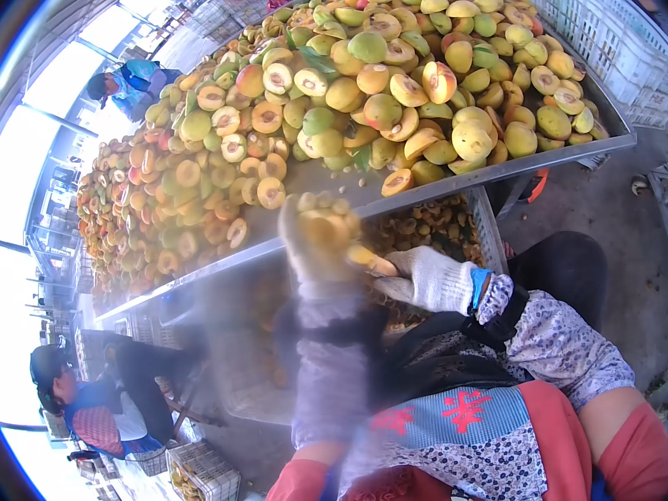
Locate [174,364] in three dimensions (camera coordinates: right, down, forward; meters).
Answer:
(-1.011, 0.698, 1.260)

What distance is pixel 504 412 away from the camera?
0.158 meters

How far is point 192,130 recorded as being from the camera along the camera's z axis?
1.311 feet

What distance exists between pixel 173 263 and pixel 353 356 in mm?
498

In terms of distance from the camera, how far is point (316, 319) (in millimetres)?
295

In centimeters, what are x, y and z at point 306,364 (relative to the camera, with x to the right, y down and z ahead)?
(-3.5, 14.0, 29.4)

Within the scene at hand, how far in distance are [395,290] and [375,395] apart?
0.135m

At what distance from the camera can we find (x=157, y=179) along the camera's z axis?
0.541 m

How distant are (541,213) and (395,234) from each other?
1.439 ft

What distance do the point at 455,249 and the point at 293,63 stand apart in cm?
55.3

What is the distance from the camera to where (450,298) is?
0.258 metres

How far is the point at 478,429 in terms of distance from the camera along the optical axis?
156 mm

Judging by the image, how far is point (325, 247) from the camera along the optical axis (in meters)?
0.304

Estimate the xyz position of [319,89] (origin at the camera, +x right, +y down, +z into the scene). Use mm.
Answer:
(-29, -259, 356)

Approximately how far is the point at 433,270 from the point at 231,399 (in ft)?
2.510

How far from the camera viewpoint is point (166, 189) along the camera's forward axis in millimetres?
487

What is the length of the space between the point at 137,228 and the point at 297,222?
24.33 inches

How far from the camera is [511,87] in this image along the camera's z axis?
11.01 inches
